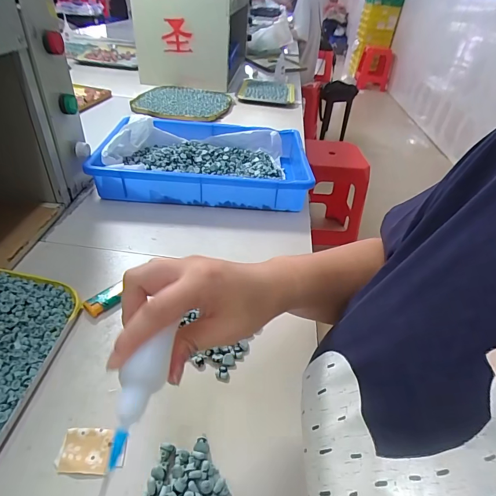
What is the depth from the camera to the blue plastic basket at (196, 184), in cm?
61.8
